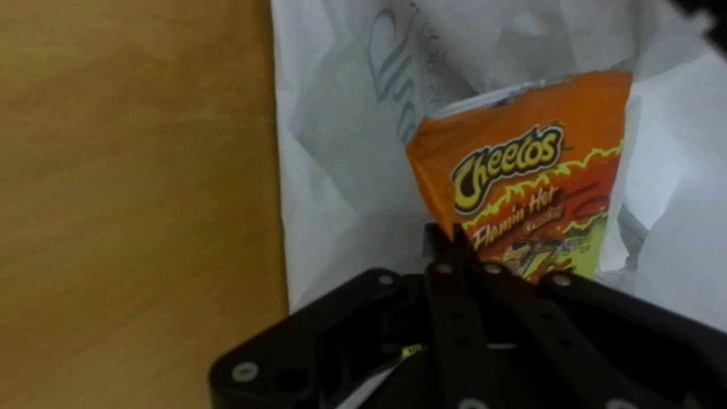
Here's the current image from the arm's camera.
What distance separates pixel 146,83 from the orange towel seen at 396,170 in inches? no orange towel in view
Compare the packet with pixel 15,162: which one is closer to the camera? pixel 15,162
